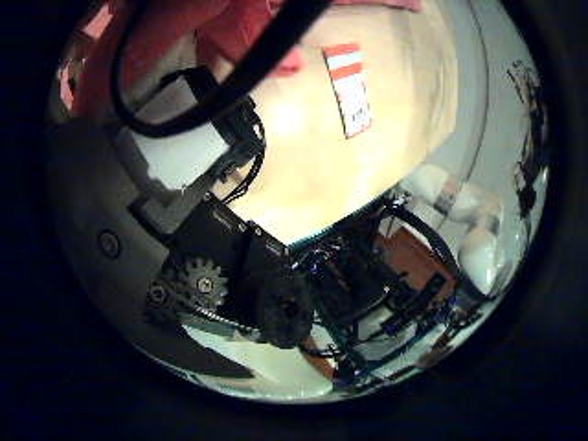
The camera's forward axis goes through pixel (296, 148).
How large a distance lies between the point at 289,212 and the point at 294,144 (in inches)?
3.22

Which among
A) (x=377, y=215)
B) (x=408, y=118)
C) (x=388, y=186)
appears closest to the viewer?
(x=408, y=118)

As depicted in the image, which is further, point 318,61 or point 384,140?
point 384,140

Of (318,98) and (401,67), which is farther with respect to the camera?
(401,67)

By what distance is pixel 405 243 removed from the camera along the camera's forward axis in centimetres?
96.0

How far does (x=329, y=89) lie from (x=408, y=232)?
66.78 inches

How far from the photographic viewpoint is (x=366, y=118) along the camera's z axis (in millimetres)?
143

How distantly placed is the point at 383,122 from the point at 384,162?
0.223 feet

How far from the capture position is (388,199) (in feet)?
1.080

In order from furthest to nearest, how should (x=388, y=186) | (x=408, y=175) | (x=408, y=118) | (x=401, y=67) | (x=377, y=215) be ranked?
(x=377, y=215)
(x=408, y=175)
(x=388, y=186)
(x=408, y=118)
(x=401, y=67)

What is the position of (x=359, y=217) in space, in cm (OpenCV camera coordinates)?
(16.0, 17.5, 31.1)

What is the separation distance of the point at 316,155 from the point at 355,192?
0.319 ft

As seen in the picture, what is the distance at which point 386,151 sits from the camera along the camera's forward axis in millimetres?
181

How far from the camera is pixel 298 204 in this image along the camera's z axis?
151 mm

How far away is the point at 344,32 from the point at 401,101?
0.126 meters

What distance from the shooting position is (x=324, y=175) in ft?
0.489

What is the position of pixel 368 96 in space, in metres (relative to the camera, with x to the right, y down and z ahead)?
(0.078, -0.057, 0.134)

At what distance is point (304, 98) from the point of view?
0.363 feet

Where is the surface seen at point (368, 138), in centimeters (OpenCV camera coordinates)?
(8.7, -1.2, 15.6)

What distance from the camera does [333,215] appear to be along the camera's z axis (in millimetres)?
186

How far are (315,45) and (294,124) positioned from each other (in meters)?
0.069

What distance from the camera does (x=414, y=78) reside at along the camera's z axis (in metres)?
0.156

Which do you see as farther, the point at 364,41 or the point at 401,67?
the point at 401,67
